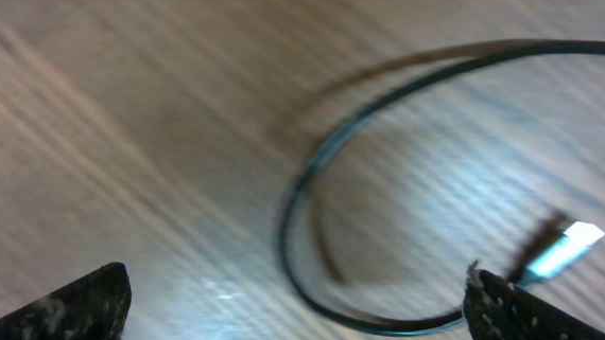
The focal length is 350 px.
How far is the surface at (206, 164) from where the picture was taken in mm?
~162 millimeters
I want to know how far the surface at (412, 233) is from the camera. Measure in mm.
~158 millimeters
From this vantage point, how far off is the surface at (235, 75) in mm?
~155 millimeters
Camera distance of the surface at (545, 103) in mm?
~145 millimeters
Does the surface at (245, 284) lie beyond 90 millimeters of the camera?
yes
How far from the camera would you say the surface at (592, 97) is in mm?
~143 millimeters
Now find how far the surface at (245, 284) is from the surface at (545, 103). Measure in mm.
~157 millimeters
